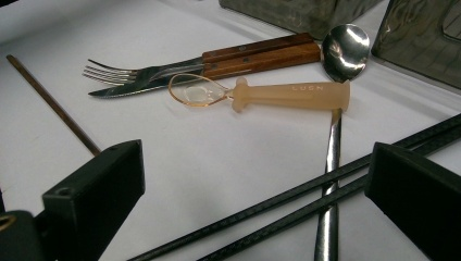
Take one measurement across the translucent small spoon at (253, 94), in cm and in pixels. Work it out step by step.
Real size ≈ 13.8 cm
Opposite edges: (168, 91), (349, 98)
Size in pixels = √((349 − 168)² + (98 − 91)²) = 181 px
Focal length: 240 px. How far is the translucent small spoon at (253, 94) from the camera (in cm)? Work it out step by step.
Depth = focal length × real size ÷ size in pixels = 240 × 13.8 ÷ 181 = 18.3 cm
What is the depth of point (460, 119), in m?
0.140
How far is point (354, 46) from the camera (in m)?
0.177
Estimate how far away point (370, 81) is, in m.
0.176
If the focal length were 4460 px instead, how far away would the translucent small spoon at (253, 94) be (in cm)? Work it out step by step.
Depth = focal length × real size ÷ size in pixels = 4460 × 13.8 ÷ 181 = 340.0 cm
